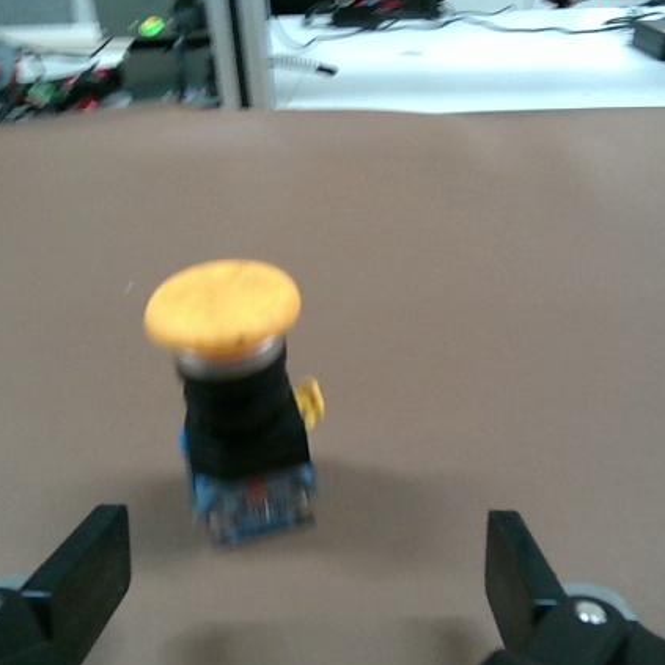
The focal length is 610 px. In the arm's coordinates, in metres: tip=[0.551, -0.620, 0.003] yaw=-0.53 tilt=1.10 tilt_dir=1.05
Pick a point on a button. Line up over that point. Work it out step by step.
Button: pixel (233, 406)
Where the gripper would land: (311, 565)
Gap right in the image ~ -0.018 m
Gap up in the image ~ 0.016 m
Image right, in the arm's axes = (cos(yaw), sin(yaw)) = (cos(-0.53), sin(-0.53)) = (0.863, -0.506)
Image up, in the arm's axes = (-sin(yaw), cos(yaw)) = (0.506, 0.863)
Move = gap right * image right + gap up * image up = -0.018 * (0.863, -0.506) + 0.016 * (0.506, 0.863) = (-0.007, 0.023) m
Target = tip + move = (0.551, -0.620) + (-0.007, 0.023) = (0.544, -0.597) m
Length of the move = sqrt((-0.007)**2 + 0.023**2) = 0.024 m
Already lined up (within 0.02 m)? 0.024 >= 0.02, so no
